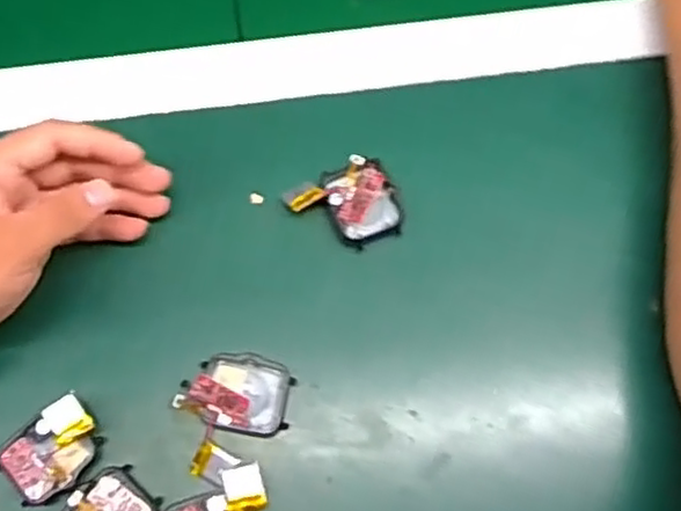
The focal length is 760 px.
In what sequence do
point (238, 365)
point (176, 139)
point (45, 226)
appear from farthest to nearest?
point (176, 139)
point (238, 365)
point (45, 226)

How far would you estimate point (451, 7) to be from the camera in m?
0.469

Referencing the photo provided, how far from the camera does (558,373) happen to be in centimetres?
41.5

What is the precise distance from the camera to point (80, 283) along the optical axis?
15.84 inches

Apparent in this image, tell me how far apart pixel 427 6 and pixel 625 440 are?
268 mm

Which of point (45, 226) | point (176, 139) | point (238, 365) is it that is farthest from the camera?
point (176, 139)

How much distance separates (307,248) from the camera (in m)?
0.416

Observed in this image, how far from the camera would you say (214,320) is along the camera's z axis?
408 mm

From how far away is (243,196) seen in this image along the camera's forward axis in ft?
1.387

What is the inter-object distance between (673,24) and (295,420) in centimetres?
29.6

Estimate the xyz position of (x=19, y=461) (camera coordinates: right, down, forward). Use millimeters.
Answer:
(-159, 102, 362)

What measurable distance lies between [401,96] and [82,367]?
23.5cm

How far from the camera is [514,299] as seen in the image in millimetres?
429

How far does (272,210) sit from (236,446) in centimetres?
12.9

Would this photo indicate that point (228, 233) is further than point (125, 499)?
Yes

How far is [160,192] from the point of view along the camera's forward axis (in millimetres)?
395

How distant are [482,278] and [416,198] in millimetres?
57

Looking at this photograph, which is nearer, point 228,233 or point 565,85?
point 228,233

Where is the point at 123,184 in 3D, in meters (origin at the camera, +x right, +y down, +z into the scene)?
(-0.114, -0.037, 0.390)

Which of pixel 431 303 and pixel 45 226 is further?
pixel 431 303

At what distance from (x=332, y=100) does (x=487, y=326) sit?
15.4cm

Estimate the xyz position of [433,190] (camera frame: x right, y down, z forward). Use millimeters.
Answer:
(52, -36, 437)

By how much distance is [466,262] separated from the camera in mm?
431
